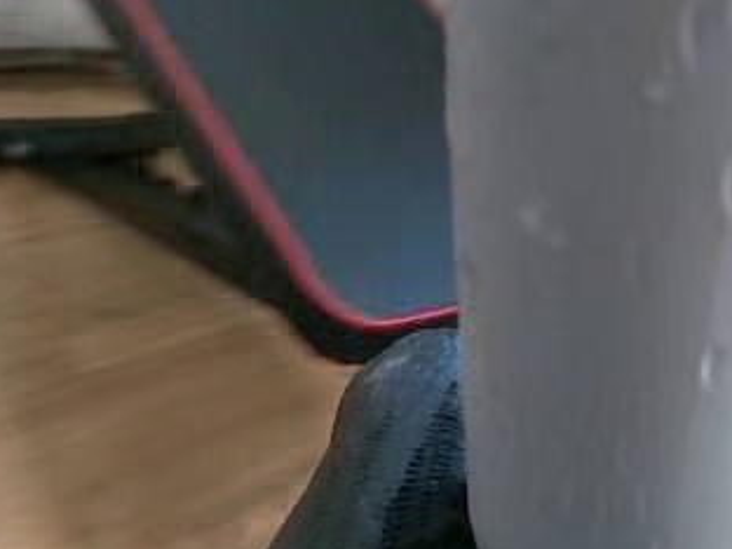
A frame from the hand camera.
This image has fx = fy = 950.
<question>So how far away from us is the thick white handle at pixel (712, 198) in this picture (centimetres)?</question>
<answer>Close to 5.3 cm.</answer>
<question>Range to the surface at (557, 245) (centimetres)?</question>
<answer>It's roughly 5.7 cm from the lens.</answer>
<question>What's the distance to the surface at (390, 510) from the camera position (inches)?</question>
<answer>About 2.6 in from the camera.</answer>
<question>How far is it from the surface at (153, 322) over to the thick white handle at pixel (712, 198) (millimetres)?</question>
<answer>The distance is about 905 mm.</answer>
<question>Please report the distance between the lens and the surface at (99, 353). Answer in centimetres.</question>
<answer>Somewhere near 89.6 cm.</answer>
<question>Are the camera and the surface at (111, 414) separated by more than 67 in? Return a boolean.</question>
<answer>False</answer>
